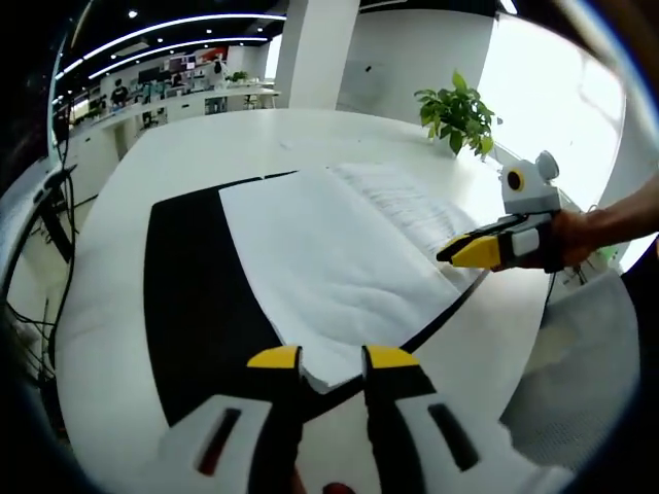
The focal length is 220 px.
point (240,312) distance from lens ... 16.3cm
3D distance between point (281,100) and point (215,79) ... 185.9cm
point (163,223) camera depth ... 21.6cm
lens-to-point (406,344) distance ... 16.5cm
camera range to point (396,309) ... 18.5cm
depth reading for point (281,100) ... 235.0cm
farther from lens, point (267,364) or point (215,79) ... point (215,79)
